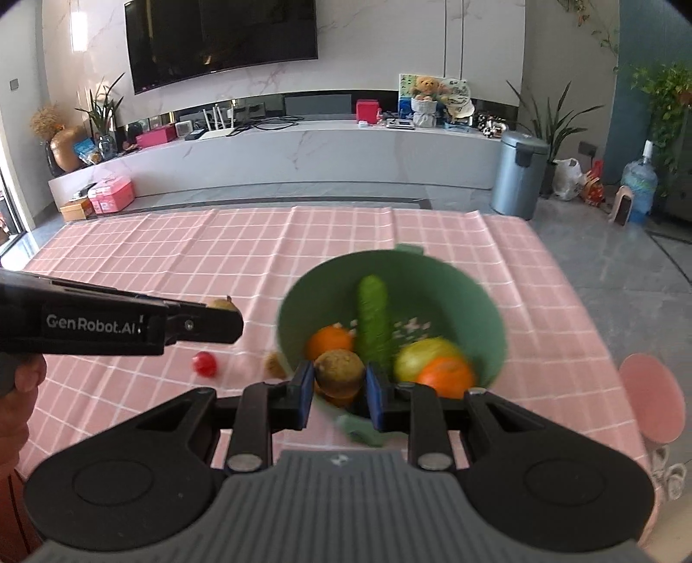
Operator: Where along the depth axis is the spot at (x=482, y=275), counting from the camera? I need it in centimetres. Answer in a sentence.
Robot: The spot at (x=482, y=275) appears at a camera distance of 41.7 centimetres.
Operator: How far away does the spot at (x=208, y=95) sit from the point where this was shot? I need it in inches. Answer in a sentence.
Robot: The distance between the lens and the spot at (x=208, y=95) is 61.5 inches.
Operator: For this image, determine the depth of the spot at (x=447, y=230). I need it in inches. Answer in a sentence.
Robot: The distance from the camera to the spot at (x=447, y=230) is 20.0 inches.
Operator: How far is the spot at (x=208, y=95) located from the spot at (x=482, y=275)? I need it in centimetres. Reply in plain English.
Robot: Straight-line distance, the spot at (x=208, y=95) to the spot at (x=482, y=275): 191.0 centimetres.
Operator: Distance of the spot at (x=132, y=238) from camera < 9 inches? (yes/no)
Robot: no
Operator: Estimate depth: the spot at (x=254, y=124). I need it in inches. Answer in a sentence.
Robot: The spot at (x=254, y=124) lies at roughly 64.0 inches from the camera.
